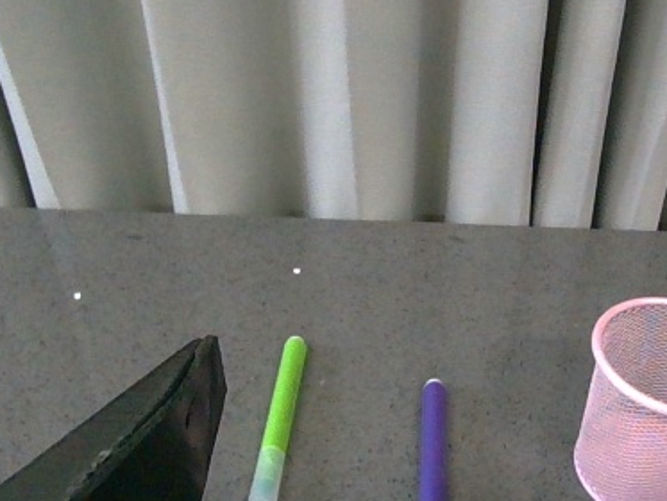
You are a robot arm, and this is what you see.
- end effector to the purple pen at (433, 399) axial: 263 millimetres.
- the purple pen at (433, 399) in-plane fingertip correction: 12 millimetres left / 262 millimetres down.
